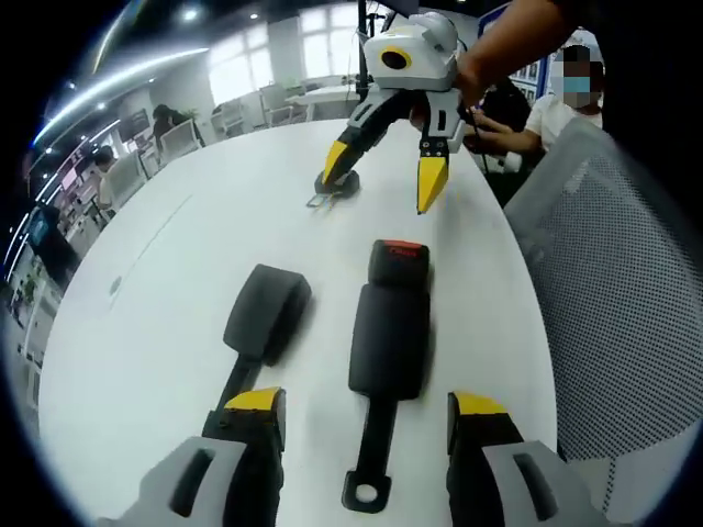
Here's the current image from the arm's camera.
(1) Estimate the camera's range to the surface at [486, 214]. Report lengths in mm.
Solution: 265 mm
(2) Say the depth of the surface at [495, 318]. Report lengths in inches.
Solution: 7 in
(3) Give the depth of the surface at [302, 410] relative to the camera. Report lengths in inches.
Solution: 5 in
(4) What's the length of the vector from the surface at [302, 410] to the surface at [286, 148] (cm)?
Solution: 52 cm
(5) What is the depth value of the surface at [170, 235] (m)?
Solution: 0.28 m
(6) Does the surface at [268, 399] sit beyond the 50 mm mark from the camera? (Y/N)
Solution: Y
